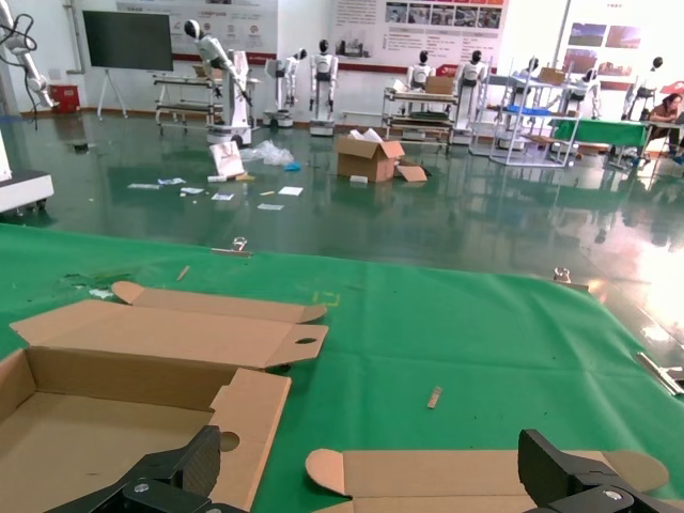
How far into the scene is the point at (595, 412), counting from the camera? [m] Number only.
0.444
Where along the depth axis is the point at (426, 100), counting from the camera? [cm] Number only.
535.7
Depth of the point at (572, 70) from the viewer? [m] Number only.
5.200
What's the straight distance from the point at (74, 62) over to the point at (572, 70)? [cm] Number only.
655.0
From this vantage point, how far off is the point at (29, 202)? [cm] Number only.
263.7
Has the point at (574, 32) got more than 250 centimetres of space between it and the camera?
Yes.
